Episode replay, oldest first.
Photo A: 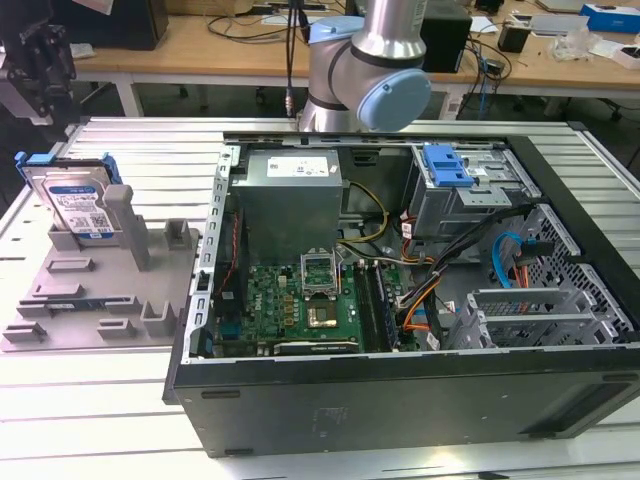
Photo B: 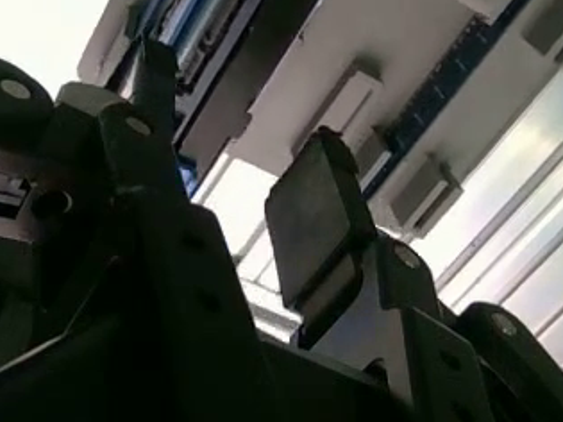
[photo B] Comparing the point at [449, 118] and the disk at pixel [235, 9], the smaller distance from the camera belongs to the disk at pixel [235, 9].
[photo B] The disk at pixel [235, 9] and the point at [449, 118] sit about 0.219 meters from each other.
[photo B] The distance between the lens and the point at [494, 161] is 0.406 meters.
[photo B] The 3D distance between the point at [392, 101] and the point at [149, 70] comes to 0.246 meters.
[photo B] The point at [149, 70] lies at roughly 0.135 meters from the camera.
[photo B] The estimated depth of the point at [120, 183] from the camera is 0.097 meters.
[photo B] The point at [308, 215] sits 0.143 meters from the camera.
